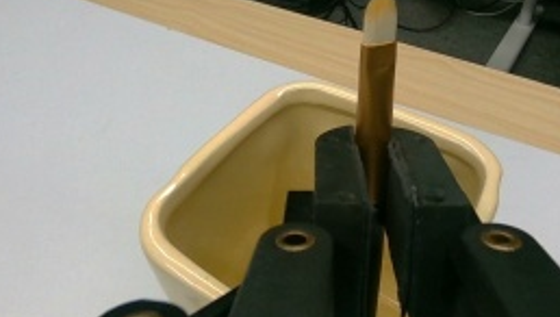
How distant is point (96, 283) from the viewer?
24.3cm

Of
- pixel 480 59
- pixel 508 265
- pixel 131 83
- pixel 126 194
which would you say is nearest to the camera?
pixel 508 265

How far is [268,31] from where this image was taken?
0.428m

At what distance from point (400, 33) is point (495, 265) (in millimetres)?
1538

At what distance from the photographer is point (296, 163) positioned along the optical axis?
180mm

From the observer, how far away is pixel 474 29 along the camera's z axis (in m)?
1.482

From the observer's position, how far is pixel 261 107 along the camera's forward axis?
0.155 metres

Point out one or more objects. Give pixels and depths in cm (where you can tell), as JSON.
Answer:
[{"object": "slim stick", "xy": [374, 83]}, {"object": "cream cup", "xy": [196, 205], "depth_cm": 14.3}]

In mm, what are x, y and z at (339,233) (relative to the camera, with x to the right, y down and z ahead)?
(10, 12, 77)

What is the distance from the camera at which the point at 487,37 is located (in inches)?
56.85

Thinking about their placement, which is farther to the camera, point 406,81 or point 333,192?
point 406,81

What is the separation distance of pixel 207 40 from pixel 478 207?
13.65 inches

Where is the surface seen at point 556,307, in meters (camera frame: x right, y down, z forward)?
(0.033, 0.018, 0.053)

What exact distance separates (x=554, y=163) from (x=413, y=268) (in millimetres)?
233

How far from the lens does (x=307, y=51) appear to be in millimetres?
401

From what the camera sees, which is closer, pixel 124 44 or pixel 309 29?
pixel 124 44

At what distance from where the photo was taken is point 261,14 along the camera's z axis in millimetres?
452

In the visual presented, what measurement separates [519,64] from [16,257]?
55.53 inches
